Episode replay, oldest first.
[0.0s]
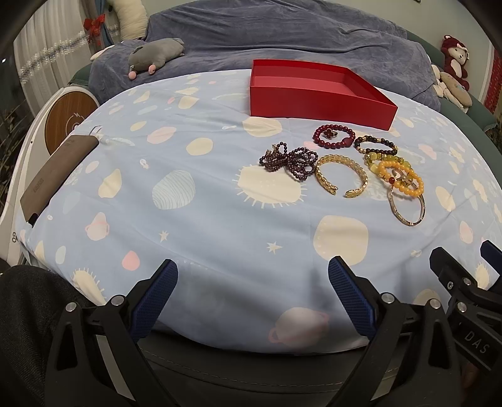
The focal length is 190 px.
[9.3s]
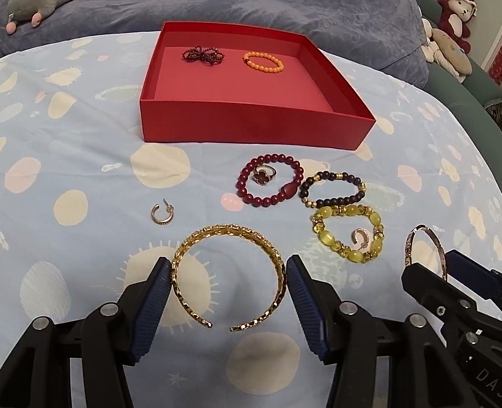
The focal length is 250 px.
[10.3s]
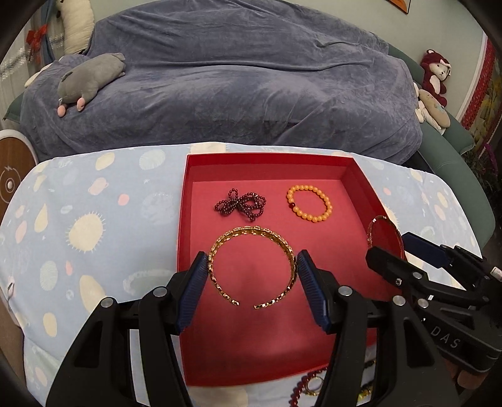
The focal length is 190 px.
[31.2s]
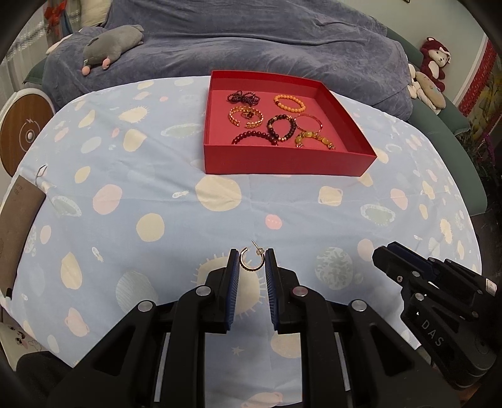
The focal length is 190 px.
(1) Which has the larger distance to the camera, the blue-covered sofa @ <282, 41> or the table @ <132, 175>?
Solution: the blue-covered sofa
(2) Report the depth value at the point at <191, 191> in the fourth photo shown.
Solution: 8.6 inches
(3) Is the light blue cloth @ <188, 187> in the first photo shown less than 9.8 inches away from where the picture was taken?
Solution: yes
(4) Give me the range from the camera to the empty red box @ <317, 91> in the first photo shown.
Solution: 8.7 inches
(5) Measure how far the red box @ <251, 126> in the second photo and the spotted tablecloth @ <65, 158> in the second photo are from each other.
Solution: 7.2 inches
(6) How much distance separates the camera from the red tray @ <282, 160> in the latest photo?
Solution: 8.9 inches
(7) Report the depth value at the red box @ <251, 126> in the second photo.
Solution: 8.8 inches
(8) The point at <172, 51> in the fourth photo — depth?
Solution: 25.2 inches
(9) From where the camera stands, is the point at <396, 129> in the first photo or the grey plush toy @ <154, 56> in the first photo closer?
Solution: the point at <396, 129> in the first photo
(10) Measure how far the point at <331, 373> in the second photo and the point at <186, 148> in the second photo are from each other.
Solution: 8.9 inches
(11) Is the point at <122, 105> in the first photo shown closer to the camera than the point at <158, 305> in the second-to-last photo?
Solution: no
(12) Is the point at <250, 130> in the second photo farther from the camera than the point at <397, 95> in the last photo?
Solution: no
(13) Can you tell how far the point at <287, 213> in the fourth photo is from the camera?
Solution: 8.7 inches
